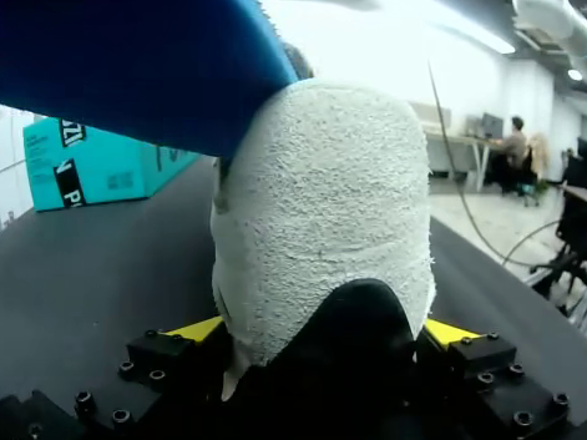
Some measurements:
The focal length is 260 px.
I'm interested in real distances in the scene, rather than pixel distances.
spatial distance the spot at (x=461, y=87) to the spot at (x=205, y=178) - 4.24 m.
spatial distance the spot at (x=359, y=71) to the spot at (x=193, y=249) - 3.34 m.
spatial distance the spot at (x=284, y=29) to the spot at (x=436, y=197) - 2.69 m.
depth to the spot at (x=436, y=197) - 2.73 m.
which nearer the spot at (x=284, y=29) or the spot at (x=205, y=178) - The spot at (x=205, y=178).
